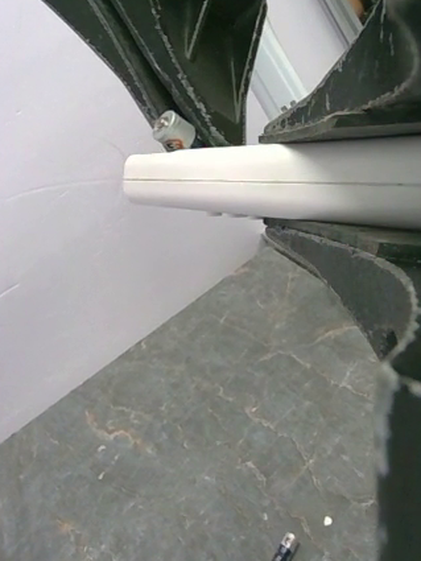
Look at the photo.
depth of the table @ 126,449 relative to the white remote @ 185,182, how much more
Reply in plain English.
Looks like 50.7 centimetres.

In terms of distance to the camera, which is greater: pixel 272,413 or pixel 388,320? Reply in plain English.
I think pixel 272,413.

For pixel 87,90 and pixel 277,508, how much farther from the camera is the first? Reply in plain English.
Pixel 87,90 sits 29.6 centimetres further back.

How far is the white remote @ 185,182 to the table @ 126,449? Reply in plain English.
Roughly 55.3 centimetres in a straight line.

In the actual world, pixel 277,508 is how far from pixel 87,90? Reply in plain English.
About 57.5 centimetres apart.

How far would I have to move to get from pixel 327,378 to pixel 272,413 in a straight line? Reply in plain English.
It comes to 6.2 centimetres.

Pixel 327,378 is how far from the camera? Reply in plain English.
Around 55.4 centimetres.

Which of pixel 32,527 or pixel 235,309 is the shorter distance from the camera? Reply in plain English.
It looks like pixel 32,527 is nearer.

